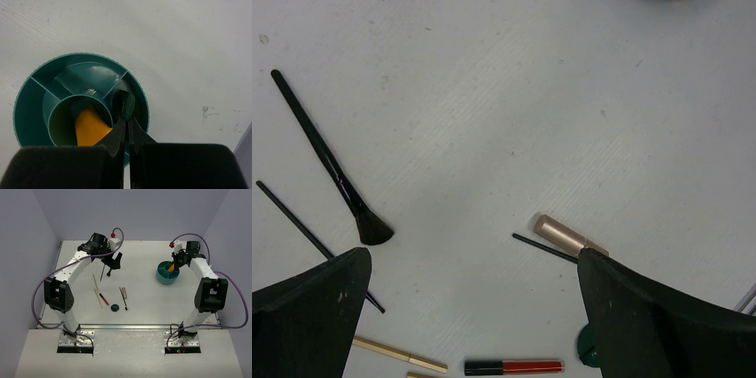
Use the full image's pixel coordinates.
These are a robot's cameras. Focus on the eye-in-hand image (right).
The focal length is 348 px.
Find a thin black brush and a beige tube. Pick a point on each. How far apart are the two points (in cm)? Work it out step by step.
Thin black brush: at (311, 240), depth ≈ 31.4 cm
Beige tube: at (564, 234), depth ≈ 33.2 cm
Offset across the image ≈ 23.4 cm
Depth offset = 33.2 − 31.4 = 1.8 cm
Straight-line distance = √(offset across the image² + depth offset²) = √(23.4² + 1.8²) = 23.5 cm
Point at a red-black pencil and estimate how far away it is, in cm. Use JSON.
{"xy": [515, 366], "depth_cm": 34.8}
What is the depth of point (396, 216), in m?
0.325
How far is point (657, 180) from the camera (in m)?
0.358
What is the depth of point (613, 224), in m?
0.356
